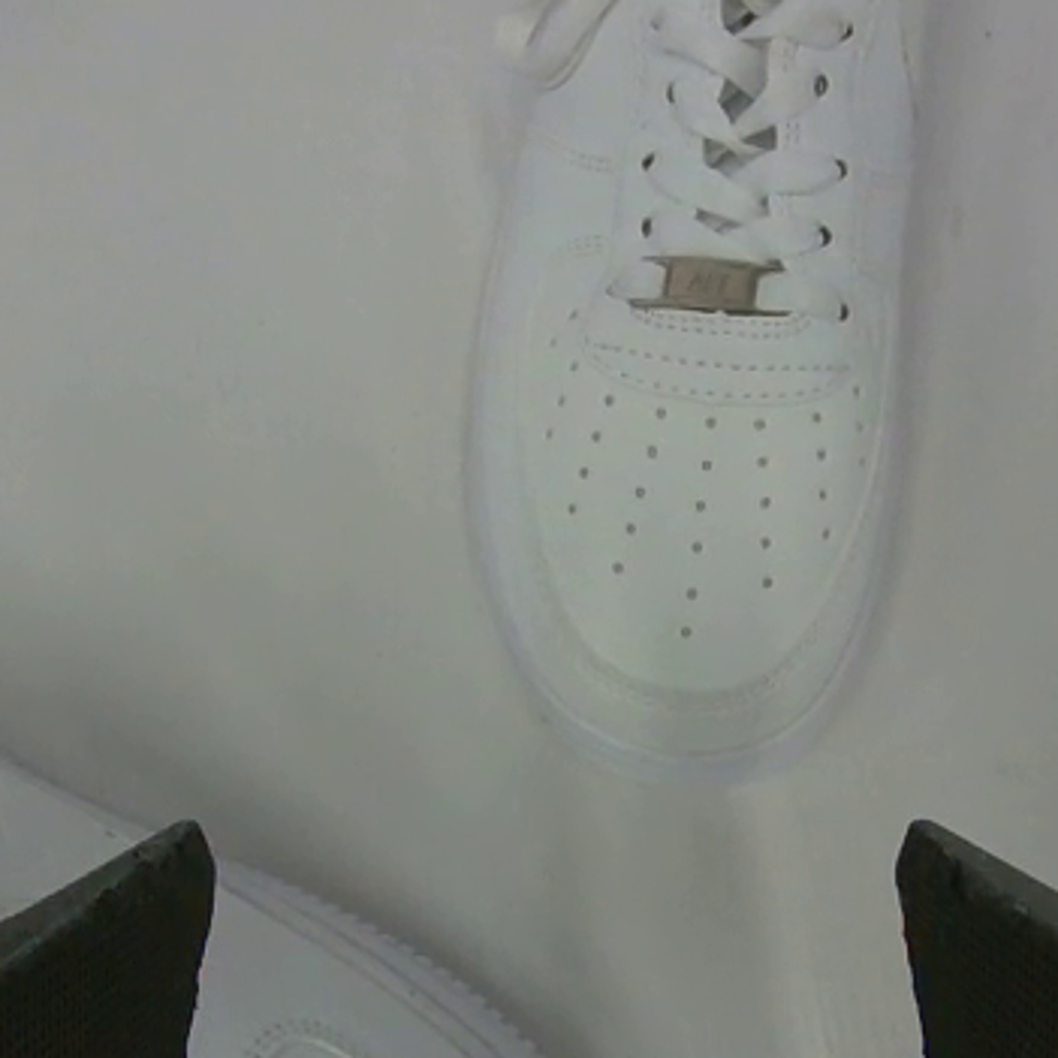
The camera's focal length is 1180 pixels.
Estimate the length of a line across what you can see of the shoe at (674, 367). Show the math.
Real size ~ 8.9 cm
Edge pixels: (478, 359), (891, 377)
Size in pixels = sqrt((891 - 478)**2 + (377 - 359)**2) = 413 px
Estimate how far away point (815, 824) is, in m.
0.27
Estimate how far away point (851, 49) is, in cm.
22.1
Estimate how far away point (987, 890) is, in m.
0.12
